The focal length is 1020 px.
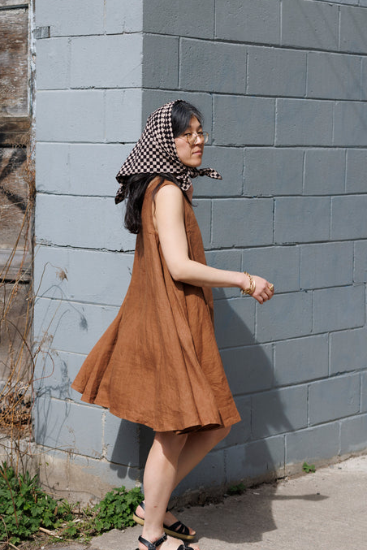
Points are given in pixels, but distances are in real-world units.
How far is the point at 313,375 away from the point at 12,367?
169 centimetres

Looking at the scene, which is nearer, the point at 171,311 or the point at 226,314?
the point at 171,311

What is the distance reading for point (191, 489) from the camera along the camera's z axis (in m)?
5.05

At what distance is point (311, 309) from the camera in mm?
5637

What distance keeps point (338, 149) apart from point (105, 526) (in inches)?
96.2

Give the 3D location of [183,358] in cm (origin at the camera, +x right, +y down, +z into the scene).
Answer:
(0, 34, 417)

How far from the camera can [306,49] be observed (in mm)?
5479

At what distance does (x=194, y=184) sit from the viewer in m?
4.93

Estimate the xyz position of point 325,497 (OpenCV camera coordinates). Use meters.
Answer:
(0.74, 1.15, 5.29)

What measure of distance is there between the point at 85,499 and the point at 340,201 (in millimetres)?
2178

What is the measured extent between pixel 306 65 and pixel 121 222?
4.90ft

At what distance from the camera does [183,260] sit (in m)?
4.11

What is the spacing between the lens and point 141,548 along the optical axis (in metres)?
4.40

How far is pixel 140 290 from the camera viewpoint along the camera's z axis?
4.33m

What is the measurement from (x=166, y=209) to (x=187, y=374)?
675 millimetres

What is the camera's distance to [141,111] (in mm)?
4621

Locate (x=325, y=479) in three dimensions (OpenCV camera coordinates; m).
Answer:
(0.78, 1.12, 5.59)

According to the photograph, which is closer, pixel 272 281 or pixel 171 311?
pixel 171 311

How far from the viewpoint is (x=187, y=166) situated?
4.27 m

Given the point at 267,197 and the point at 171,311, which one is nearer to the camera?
the point at 171,311

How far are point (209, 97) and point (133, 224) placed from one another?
986 millimetres
